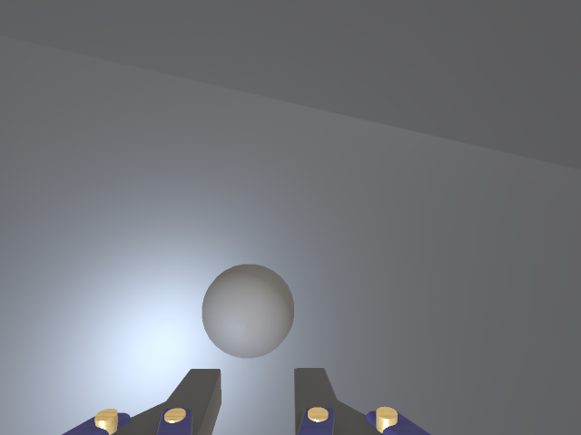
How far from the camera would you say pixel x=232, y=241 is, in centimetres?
18.6 centimetres

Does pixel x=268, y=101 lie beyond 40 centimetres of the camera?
no

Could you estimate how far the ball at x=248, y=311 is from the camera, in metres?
0.149 metres

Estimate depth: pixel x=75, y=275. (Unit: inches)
7.4 inches

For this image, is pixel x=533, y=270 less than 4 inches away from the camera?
no

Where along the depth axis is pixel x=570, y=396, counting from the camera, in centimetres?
19.3 centimetres

